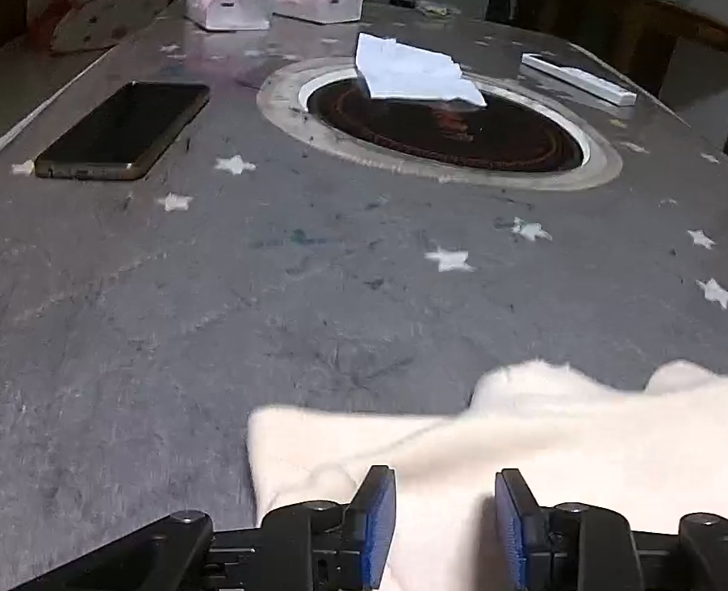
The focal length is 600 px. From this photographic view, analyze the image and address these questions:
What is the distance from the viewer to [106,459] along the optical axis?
17.8 cm

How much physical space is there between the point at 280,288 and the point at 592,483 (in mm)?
156

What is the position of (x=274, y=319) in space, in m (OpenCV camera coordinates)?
(-0.037, 0.010, 0.246)

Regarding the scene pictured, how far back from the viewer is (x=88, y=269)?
25.9cm

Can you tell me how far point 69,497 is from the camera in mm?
164

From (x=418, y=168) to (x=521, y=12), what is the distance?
454.0 cm

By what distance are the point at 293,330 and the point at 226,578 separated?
152 millimetres

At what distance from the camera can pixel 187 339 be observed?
230 mm

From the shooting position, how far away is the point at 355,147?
40.9 cm

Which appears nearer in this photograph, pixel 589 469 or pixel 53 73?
pixel 589 469

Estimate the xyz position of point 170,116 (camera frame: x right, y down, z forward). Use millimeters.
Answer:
(-139, -126, 397)

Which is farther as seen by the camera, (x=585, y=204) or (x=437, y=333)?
(x=585, y=204)

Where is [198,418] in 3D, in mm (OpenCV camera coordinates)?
(-57, 41, 198)

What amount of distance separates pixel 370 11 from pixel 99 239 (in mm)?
760

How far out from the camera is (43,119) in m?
0.411

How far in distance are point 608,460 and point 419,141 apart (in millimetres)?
322

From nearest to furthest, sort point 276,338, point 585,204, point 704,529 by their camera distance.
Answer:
1. point 704,529
2. point 276,338
3. point 585,204

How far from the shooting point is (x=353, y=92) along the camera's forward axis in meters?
0.526

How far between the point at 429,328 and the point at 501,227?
11.2 cm

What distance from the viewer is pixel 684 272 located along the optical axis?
33.2 centimetres

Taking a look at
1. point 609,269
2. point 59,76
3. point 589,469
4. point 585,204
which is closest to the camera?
point 589,469

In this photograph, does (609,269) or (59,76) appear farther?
(59,76)

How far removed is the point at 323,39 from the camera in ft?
2.273
